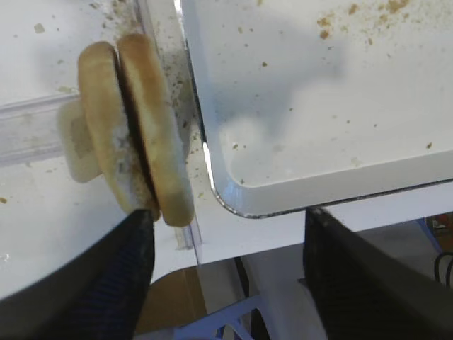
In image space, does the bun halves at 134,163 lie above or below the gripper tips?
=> Above
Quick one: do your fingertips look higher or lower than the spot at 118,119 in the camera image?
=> Lower
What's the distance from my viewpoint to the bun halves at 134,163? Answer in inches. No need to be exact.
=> 5
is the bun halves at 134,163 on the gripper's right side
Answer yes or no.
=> No
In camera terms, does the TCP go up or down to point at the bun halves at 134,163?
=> up
